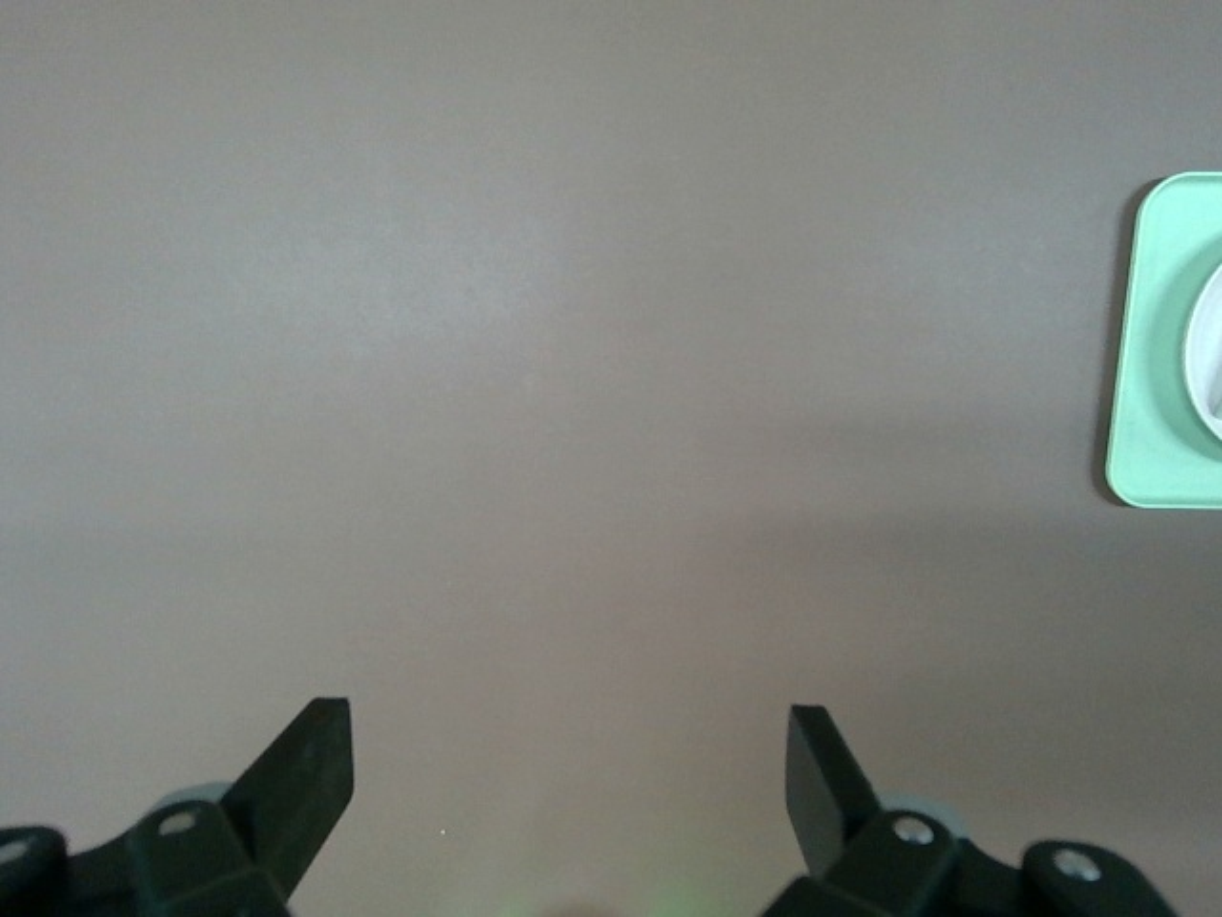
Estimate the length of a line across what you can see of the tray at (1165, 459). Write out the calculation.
Physical size ≈ 26.2 cm
Opposite edges: (1163, 182), (1163, 507)
Size in pixels = 507 - 182 = 325 px
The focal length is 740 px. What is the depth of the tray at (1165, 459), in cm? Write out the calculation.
Distance from the camera = focal length * physical size / size in pixels = 740 * 26.2 / 325 = 59.7 cm
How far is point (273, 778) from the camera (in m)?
0.119
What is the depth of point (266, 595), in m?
0.663
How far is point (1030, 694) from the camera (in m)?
0.651
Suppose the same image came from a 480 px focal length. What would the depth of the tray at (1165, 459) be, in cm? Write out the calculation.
Distance from the camera = focal length * physical size / size in pixels = 480 * 26.2 / 325 = 38.7 cm
